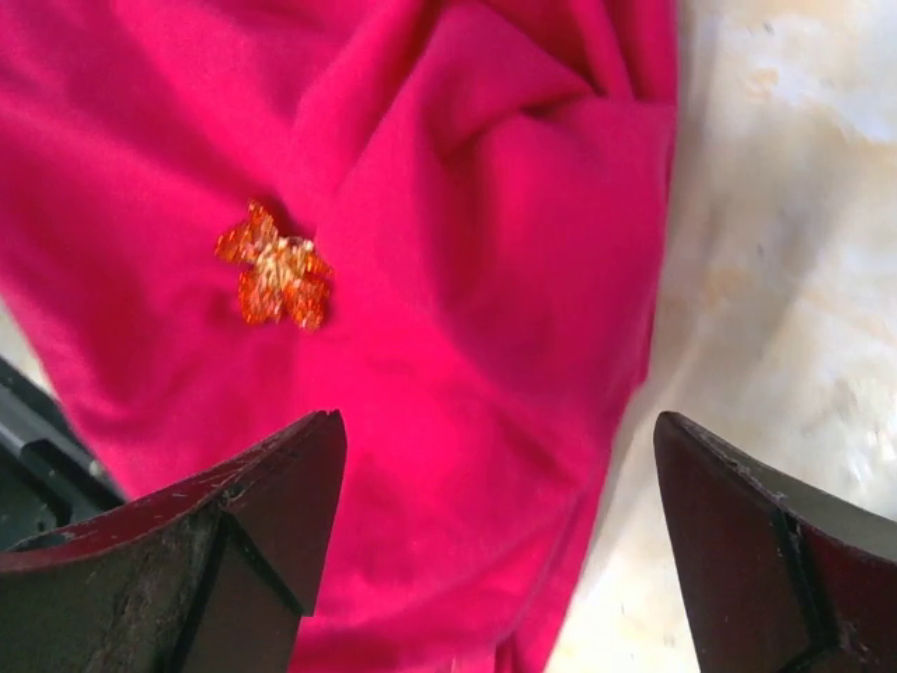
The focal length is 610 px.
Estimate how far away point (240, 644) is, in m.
0.092
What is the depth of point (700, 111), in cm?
17.5
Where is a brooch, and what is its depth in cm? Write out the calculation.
Position in the image: (285, 288)
Edges: (219, 238), (324, 315)
Span in the image = sqrt((324 - 219)^2 + (315 - 238)^2) = 130 px
Physical span ≈ 4.6 cm
Depth = focal length * physical span / span in the image = 610 * 4.6 / 130 = 21.6 cm
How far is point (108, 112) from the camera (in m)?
0.198
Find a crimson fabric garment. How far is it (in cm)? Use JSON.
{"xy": [450, 129], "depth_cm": 16.5}
